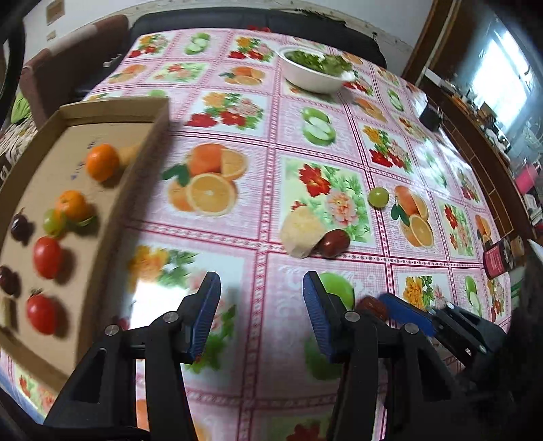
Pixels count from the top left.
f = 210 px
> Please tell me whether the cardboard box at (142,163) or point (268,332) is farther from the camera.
the cardboard box at (142,163)
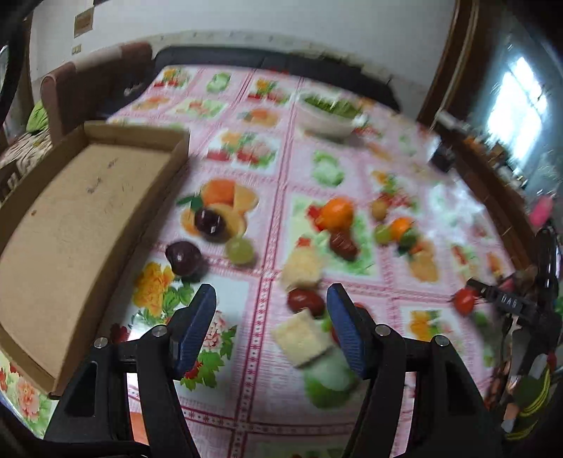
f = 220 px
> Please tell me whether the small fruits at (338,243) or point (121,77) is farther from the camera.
point (121,77)
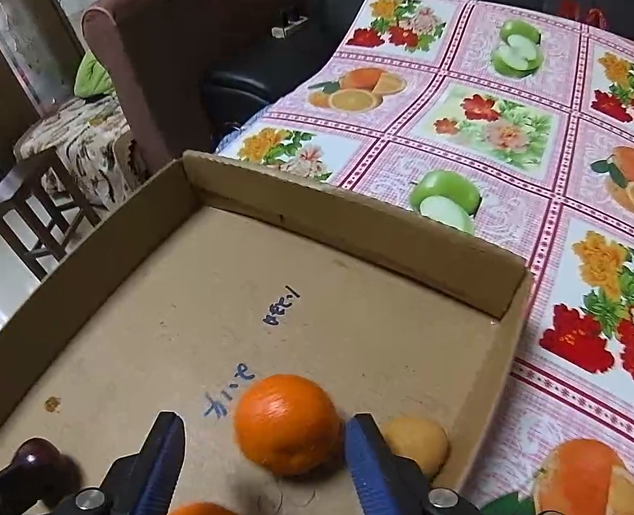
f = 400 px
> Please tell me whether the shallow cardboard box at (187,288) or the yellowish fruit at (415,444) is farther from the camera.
the shallow cardboard box
